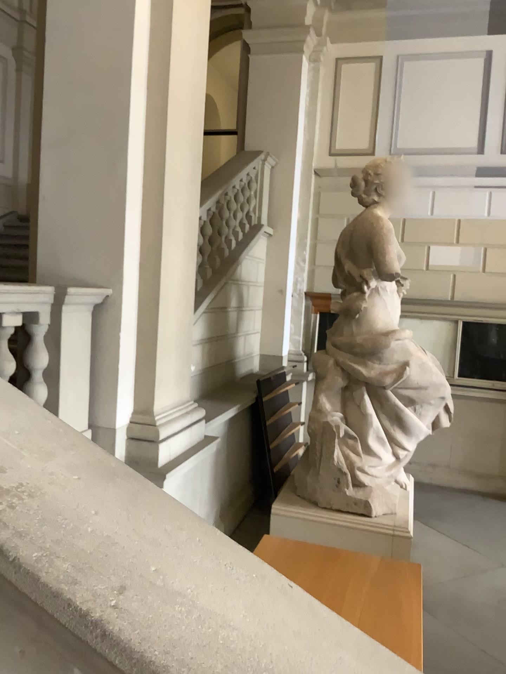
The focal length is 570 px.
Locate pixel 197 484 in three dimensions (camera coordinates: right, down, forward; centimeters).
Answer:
(-37, 105, 382)

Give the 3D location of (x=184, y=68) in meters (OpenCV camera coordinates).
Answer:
(-0.40, -1.55, 3.36)

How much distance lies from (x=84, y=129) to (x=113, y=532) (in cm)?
296

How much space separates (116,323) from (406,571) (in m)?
2.01

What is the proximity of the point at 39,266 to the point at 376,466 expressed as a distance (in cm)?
320

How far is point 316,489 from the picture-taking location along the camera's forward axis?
4871 mm

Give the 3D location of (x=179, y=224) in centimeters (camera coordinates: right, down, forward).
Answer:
(-46, -67, 358)

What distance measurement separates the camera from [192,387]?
13.3ft

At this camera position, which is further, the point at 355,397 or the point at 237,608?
the point at 355,397

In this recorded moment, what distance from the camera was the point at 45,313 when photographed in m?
2.83

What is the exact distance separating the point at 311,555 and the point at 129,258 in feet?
6.24

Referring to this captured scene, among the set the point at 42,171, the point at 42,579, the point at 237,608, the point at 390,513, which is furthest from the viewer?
the point at 390,513

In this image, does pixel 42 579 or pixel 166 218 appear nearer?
pixel 42 579

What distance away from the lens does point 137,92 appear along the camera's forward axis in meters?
3.13

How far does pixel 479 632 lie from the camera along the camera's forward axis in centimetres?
412

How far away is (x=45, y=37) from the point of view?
10.5ft

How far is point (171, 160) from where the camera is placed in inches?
136

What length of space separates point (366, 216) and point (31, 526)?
4666 mm

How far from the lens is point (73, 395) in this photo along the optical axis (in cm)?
306

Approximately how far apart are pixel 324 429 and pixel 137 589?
14.5 ft

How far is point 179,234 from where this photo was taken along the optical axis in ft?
11.8

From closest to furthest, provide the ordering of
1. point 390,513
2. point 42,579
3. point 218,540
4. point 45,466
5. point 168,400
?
1. point 42,579
2. point 45,466
3. point 218,540
4. point 168,400
5. point 390,513

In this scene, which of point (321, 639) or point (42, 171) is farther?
point (42, 171)
